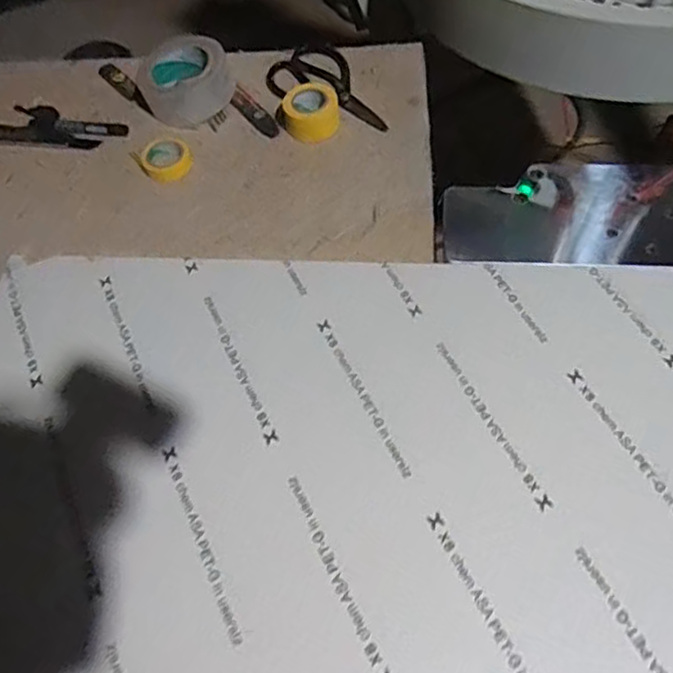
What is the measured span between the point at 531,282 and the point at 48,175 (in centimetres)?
57.9

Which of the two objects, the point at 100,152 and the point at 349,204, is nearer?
the point at 349,204

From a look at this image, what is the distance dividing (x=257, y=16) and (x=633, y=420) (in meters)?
2.40

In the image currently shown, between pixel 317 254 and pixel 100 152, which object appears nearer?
pixel 317 254

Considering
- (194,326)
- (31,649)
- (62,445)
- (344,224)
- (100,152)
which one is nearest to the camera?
(31,649)

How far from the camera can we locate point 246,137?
776mm

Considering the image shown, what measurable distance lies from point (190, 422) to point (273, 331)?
117 mm

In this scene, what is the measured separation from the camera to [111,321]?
620mm

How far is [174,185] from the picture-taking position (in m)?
0.74

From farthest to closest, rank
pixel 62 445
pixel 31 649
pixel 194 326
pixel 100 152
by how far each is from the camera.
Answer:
1. pixel 100 152
2. pixel 194 326
3. pixel 62 445
4. pixel 31 649

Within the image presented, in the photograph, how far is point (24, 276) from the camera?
65.6 centimetres

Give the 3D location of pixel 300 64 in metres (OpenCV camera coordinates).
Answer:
(-0.049, -0.366, 0.839)

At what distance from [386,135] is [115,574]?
550 millimetres

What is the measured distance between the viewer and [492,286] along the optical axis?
0.61m

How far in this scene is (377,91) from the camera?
2.606 ft

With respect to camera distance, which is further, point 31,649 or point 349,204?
point 349,204

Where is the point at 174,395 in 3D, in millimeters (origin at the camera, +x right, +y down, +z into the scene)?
(-149, 54, 577)

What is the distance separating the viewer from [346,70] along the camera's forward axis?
2.703ft

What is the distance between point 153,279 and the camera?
64.6cm

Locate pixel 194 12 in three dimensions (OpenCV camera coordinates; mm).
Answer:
(-554, -1263, 2436)

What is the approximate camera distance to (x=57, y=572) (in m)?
0.52

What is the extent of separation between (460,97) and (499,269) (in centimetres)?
131.2

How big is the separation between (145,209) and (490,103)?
134.3 centimetres
